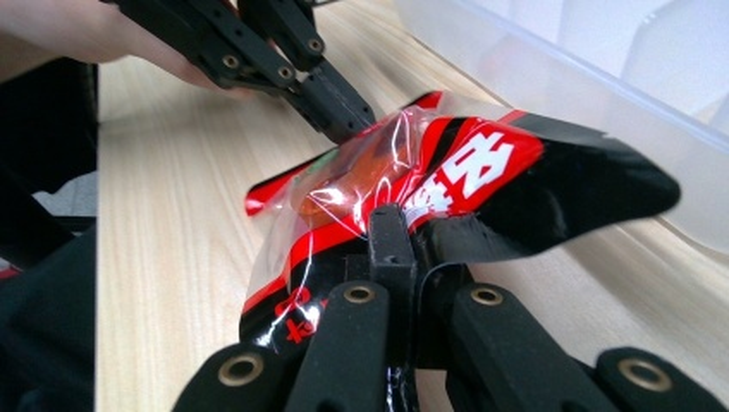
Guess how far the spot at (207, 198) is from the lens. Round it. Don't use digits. twenty-one centimetres
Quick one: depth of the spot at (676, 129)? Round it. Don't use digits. nine centimetres
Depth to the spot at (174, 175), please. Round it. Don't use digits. twenty-three centimetres
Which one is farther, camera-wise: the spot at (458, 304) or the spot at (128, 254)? the spot at (128, 254)
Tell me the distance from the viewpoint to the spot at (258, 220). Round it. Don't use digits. nineteen centimetres
